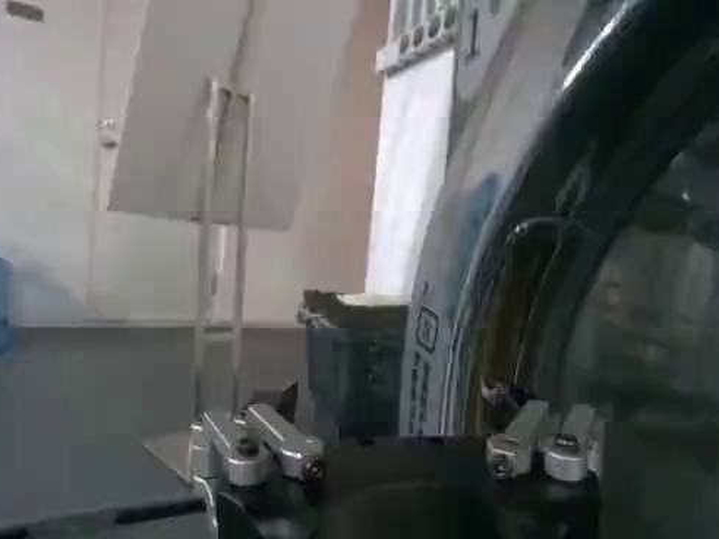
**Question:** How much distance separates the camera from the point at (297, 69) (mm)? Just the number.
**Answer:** 1611

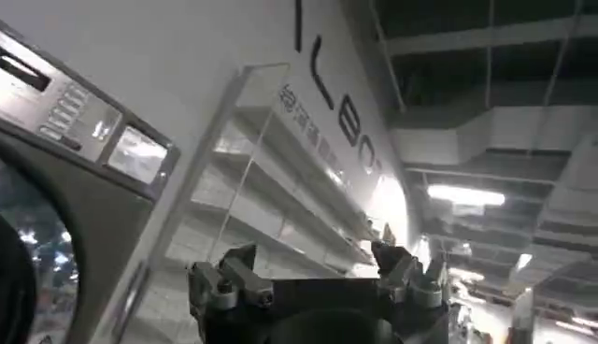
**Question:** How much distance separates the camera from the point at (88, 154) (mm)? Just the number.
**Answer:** 545

